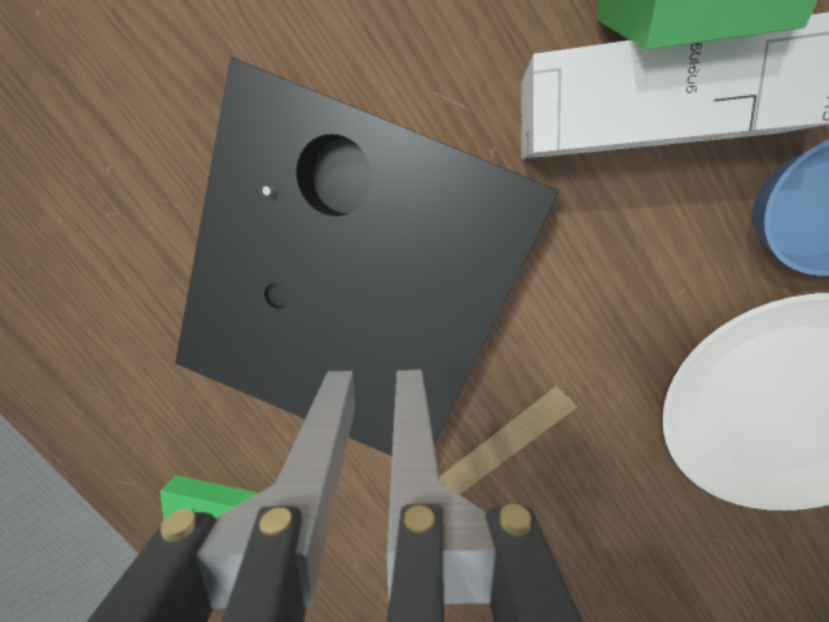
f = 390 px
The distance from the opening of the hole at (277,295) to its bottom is 4 mm.
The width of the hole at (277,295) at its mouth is 17 mm.
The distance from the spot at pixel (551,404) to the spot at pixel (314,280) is 181 mm.
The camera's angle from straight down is 20°.
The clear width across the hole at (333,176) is 43 mm.
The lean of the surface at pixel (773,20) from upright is 65°.
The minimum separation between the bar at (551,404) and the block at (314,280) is 29 mm.
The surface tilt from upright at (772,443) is 90°.
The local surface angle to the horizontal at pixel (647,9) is 90°.
